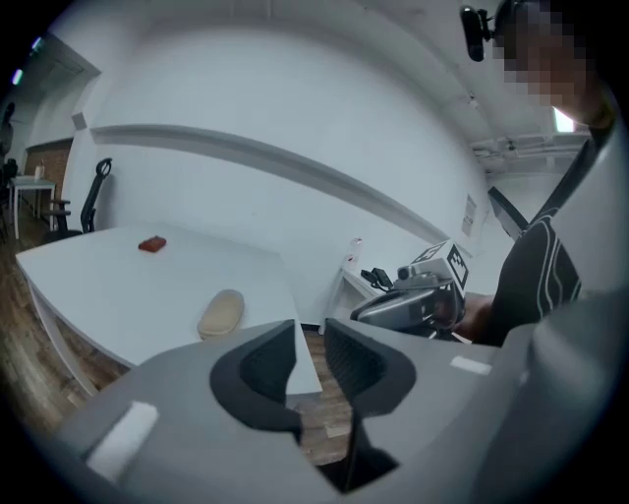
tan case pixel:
(221, 311)
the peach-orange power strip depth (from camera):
not in this picture
